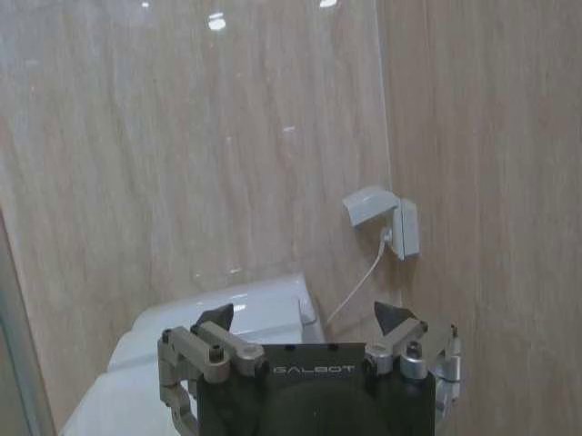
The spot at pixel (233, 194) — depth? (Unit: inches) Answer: Around 30.0 inches.
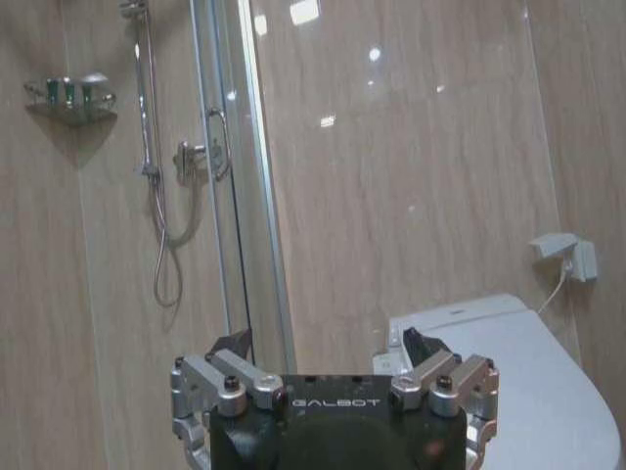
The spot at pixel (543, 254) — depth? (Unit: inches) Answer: Around 41.0 inches.
